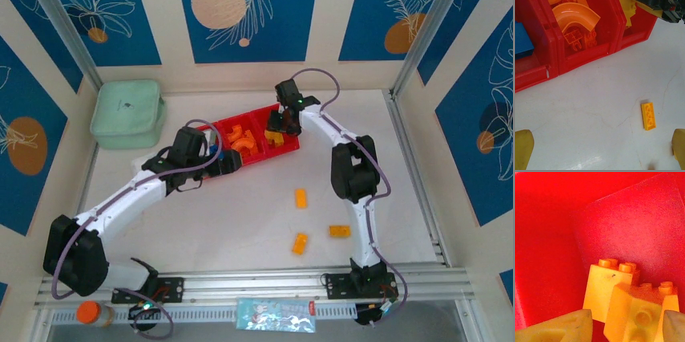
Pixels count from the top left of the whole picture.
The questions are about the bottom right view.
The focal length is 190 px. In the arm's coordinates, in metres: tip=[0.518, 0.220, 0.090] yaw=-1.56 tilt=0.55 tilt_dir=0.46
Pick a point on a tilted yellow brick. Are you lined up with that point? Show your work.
Tilted yellow brick: pixel (636, 324)
Spot straight below the gripper: (630, 316)
Offset right in the image ≈ 0.004 m
Offset up in the image ≈ -0.004 m
Image right, in the arm's axes = (cos(yaw), sin(yaw)) = (cos(-1.56), sin(-1.56)) = (0.011, -1.000)
Image up, in the arm's axes = (-sin(yaw), cos(yaw)) = (1.000, 0.011)
Move = offset right × image right + offset up × image up = 0.004 × (0.011, -1.000) + (-0.004) × (1.000, 0.011) = (-0.004, -0.004) m
Goal = tip + move = (0.518, 0.220) + (-0.004, -0.004) = (0.514, 0.216) m
Distance to move = √((-0.004)² + (-0.004)²) = 0.006 m
Lined up (within 0.02 m)? 0.006 < 0.02, so yes
